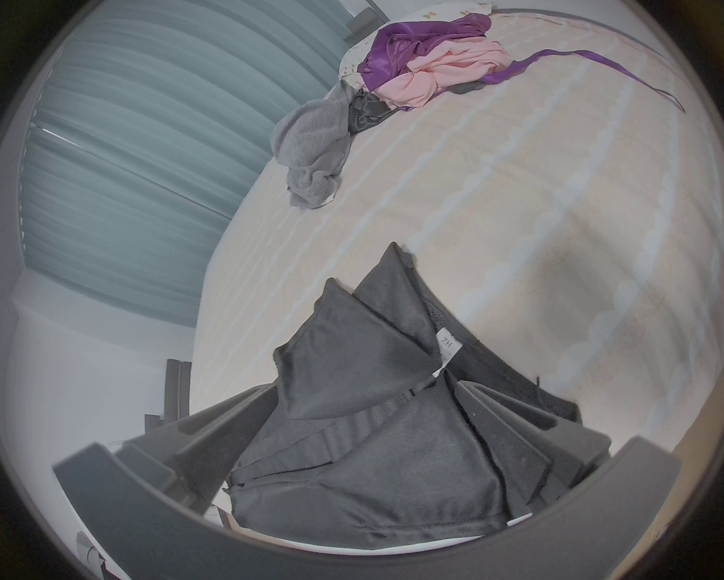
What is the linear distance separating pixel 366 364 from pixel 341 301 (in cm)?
6.7

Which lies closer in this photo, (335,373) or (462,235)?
(462,235)

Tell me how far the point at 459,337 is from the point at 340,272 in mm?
150

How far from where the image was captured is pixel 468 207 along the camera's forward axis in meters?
0.152

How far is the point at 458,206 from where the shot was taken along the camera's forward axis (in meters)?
0.158

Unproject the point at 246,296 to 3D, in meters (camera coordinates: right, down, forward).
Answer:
(-0.271, 0.015, 0.421)

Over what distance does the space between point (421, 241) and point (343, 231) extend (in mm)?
114

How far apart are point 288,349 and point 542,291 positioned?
259 mm

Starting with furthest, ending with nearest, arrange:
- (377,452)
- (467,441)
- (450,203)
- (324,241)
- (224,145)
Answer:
(224,145)
(324,241)
(450,203)
(377,452)
(467,441)

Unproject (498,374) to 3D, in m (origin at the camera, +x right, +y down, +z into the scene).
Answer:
(0.087, 0.053, 0.102)

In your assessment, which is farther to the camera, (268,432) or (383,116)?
(383,116)

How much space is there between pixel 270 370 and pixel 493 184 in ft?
1.182

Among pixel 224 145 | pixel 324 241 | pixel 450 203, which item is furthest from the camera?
pixel 224 145

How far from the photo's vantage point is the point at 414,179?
0.200m

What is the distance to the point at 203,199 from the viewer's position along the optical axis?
3.680 ft

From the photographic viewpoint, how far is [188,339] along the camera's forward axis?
1880 millimetres

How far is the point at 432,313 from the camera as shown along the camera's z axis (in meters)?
0.145

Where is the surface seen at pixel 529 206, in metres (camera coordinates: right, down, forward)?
(0.133, -0.065, 0.117)

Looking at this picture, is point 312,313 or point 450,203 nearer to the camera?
point 450,203

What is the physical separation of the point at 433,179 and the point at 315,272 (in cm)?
18.5

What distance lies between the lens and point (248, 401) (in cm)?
6.5

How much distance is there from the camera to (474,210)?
0.148 metres

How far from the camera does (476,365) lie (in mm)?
114
